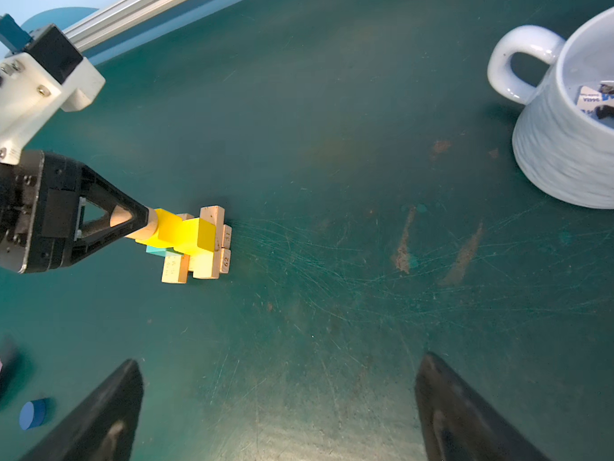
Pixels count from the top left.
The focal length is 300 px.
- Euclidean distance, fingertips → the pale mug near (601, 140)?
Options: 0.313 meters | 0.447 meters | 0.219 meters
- 0.219 meters
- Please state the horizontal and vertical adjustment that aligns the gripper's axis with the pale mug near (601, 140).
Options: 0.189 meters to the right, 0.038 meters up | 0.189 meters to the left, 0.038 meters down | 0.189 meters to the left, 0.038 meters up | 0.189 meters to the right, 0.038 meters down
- 0.189 meters to the right, 0.038 meters up
